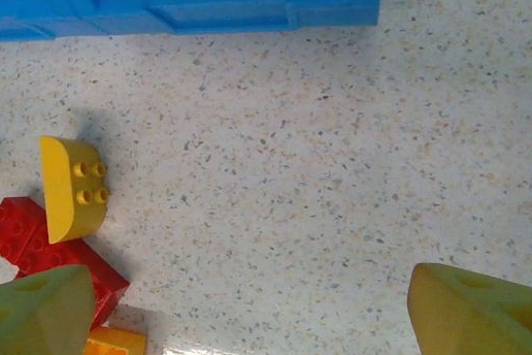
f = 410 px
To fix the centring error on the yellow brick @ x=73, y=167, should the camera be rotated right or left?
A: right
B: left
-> B
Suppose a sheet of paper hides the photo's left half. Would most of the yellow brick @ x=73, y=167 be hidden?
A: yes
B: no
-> A
